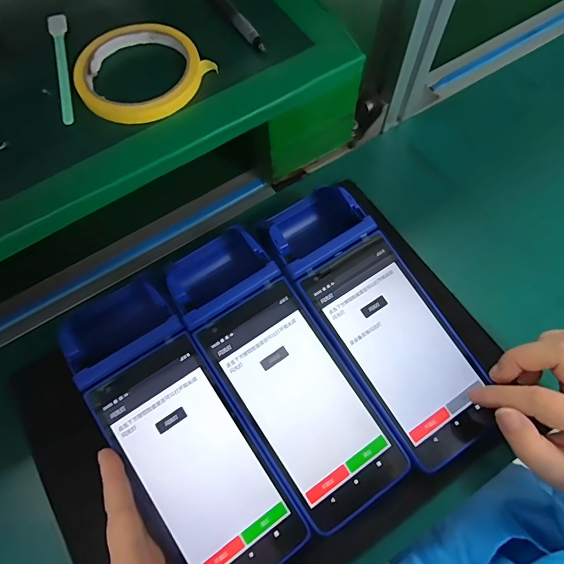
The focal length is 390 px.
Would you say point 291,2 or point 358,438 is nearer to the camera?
point 358,438

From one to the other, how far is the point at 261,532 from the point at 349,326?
147 millimetres

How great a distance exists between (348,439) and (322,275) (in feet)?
0.383

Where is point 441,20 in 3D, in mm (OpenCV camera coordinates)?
(127, -207, 311)

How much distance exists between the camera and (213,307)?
0.283m

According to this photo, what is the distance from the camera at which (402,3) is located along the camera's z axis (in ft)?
0.976

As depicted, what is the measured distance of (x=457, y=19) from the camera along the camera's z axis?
201.5cm

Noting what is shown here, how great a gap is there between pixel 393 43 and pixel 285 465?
1.115ft

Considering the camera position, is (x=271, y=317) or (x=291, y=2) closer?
(x=271, y=317)

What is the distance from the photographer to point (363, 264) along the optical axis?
0.979 feet

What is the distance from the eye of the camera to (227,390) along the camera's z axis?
10.66 inches

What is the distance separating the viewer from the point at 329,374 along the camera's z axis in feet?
0.921

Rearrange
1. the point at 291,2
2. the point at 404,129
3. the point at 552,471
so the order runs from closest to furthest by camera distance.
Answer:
the point at 552,471
the point at 291,2
the point at 404,129

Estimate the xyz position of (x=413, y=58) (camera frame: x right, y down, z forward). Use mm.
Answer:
(111, -189, 330)

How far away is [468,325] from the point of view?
323mm

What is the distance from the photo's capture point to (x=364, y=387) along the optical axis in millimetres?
277

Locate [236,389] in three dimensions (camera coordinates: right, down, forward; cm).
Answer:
(-3.1, 7.4, 27.1)

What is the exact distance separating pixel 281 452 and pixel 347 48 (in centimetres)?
30.5

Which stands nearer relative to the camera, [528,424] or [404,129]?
[528,424]

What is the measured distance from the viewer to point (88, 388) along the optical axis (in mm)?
260

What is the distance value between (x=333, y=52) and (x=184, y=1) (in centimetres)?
14.3

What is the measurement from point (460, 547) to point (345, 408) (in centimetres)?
14.9

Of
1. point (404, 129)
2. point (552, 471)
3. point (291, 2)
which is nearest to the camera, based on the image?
point (552, 471)
